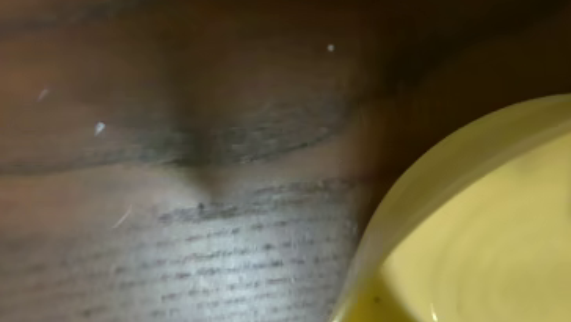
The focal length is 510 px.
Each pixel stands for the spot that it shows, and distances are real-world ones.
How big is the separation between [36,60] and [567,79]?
4.52 inches

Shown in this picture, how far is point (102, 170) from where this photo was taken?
0.405 feet

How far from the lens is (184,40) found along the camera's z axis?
11.2cm

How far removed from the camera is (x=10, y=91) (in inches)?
4.67

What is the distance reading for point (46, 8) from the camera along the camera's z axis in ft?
0.368

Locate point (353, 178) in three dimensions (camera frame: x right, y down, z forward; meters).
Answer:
(0.017, 0.004, 0.120)

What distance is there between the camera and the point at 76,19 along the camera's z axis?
4.43 inches

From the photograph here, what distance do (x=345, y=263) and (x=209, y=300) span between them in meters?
0.037

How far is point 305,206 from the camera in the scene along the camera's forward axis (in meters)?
0.124

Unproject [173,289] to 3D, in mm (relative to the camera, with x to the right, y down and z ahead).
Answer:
(-28, 33, 134)

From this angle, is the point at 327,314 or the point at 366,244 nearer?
the point at 366,244

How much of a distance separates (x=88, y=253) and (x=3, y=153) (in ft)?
0.097

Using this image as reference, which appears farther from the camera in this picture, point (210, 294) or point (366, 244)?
point (210, 294)

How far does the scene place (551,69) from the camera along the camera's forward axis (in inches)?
4.27

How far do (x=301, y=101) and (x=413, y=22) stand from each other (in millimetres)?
29

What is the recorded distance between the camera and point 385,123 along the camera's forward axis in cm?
11.5

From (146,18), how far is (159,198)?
41mm

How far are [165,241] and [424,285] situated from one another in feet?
0.218

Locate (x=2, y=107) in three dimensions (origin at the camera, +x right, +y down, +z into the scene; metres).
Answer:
(-0.060, -0.011, 0.120)

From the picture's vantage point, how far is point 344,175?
12.0cm
